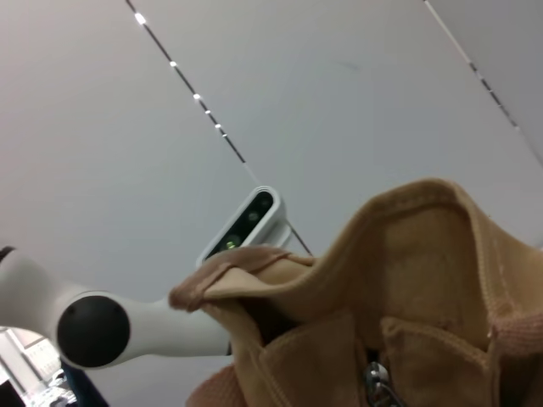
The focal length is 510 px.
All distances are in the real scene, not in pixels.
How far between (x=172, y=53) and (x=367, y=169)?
37.1cm

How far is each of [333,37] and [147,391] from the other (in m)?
0.65

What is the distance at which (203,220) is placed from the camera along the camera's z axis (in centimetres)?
83.3

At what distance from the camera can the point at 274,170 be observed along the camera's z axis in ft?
2.78

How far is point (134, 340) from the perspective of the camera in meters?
0.47

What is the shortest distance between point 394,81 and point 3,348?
556.5 cm

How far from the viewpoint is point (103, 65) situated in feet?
2.69

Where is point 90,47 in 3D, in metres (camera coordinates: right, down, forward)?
(-0.294, -0.247, 0.817)

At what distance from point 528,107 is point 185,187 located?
0.58m

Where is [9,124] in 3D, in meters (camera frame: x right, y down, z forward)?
(-0.411, -0.124, 0.799)

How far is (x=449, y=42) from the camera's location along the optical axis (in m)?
0.88

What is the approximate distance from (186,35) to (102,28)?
0.429ft

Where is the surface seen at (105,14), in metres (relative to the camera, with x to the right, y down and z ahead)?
(-0.271, -0.301, 0.821)

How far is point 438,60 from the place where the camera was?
88.0 centimetres

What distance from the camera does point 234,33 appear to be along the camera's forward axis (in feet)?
2.77

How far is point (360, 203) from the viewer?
2.831ft

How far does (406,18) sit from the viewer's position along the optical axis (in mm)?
876

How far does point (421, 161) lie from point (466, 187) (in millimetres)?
90
